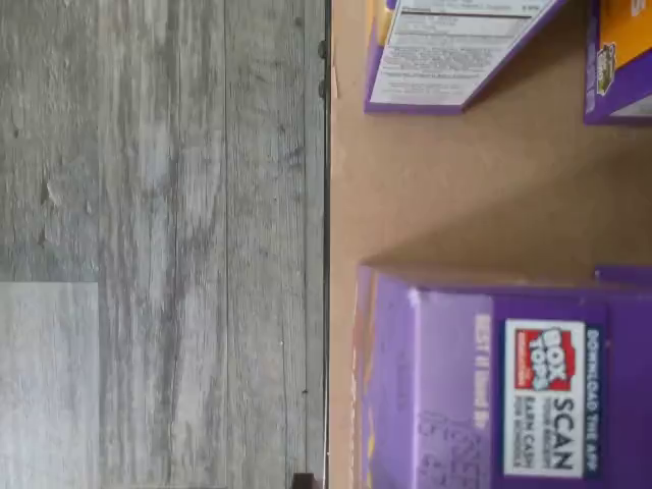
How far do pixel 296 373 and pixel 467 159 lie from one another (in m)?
0.163

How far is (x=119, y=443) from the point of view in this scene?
0.370 meters

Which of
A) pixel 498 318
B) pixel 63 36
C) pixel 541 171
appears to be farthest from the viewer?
pixel 63 36

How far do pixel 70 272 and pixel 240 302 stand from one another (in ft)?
0.335

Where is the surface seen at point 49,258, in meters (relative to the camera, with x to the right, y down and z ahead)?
(-0.170, 0.002, 0.368)

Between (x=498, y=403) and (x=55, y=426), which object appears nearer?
(x=498, y=403)

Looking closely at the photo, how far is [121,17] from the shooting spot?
366 millimetres

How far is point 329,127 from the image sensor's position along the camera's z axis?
0.997 feet

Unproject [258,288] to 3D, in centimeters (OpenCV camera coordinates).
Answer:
(-4.6, 2.0, 37.0)

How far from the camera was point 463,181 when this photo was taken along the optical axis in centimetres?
29.9

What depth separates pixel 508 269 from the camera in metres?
0.300

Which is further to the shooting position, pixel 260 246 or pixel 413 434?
pixel 260 246

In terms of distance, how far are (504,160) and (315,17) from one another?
5.95 inches

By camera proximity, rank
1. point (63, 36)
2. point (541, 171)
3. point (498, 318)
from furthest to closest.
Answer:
point (63, 36) > point (541, 171) > point (498, 318)

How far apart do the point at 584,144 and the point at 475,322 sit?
0.753 ft

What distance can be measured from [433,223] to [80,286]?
0.214 meters

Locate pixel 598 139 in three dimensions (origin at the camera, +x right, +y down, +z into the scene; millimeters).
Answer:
(127, -56, 298)

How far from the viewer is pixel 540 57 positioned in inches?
11.70

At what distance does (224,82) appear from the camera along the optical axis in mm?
368

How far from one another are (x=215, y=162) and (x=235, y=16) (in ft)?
0.285

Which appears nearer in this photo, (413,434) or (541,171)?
(413,434)

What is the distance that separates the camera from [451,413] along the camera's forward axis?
0.331 ft

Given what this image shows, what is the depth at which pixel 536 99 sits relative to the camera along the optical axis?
0.298 meters
